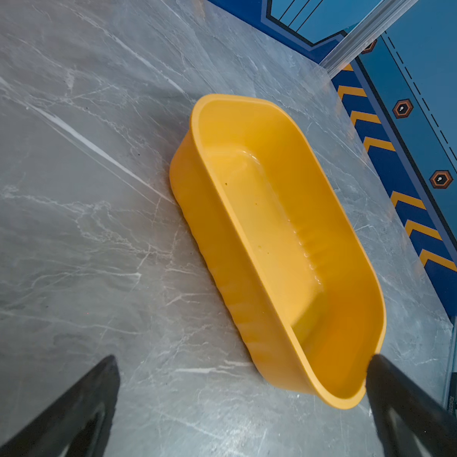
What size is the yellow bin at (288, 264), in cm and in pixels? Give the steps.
True size ≈ 23.7 cm
Opposite edges: (206, 96), (356, 404)
Size in pixels = √((356 − 206)² + (404 − 96)²) = 343 px
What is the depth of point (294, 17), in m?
0.564
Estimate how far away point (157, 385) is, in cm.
16.4
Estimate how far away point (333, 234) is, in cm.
29.7
